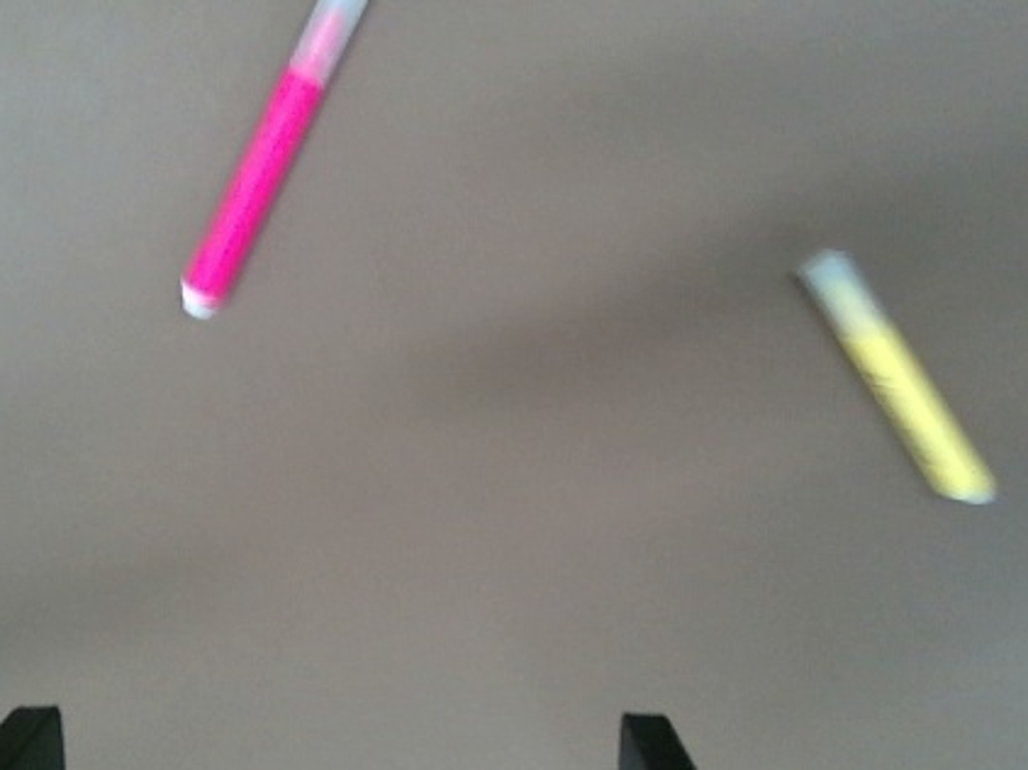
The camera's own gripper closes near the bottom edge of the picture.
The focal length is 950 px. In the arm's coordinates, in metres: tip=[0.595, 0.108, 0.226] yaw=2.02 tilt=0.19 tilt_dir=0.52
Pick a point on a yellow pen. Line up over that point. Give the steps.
Yellow pen: pixel (902, 388)
Going straight down, the gripper lands at: (371, 362)
Gap right in the image: about 0.223 m
Gap up in the image: about -0.015 m
Image right, in the arm's axes = (cos(yaw), sin(yaw)) = (cos(2.02), sin(2.02)) = (-0.434, 0.901)
Image up, in the arm's axes = (-sin(yaw), cos(yaw)) = (-0.901, -0.434)
Move = gap right * image right + gap up * image up = 0.223 * (-0.434, 0.901) + (-0.015) * (-0.901, -0.434) = (-0.083, 0.207) m
Target = tip + move = (0.595, 0.108) + (-0.083, 0.207) = (0.512, 0.315) m
Length of the move = sqrt((-0.083)^2 + 0.207^2) = 0.223 m
Lined up to begin with (within 0.02 m)? 0.223 >= 0.02, so no
